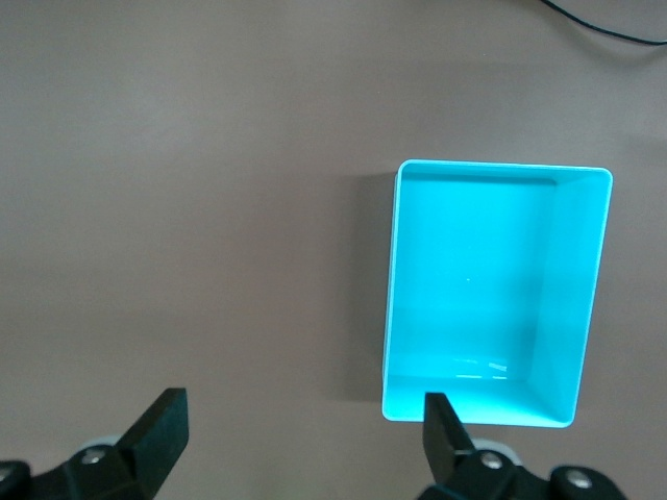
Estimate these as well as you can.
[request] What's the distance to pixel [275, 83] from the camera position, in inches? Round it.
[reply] Close to 21 inches.
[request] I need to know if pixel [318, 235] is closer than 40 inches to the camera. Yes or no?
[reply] Yes
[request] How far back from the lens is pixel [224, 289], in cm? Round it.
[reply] Pixel [224, 289] sits about 58 centimeters away.
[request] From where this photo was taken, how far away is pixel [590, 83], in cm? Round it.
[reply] Pixel [590, 83] sits about 52 centimeters away.
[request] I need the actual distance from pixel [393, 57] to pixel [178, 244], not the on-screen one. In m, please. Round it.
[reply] Estimated: 0.39 meters.
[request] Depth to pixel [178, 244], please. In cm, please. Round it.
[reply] Around 57 centimeters.
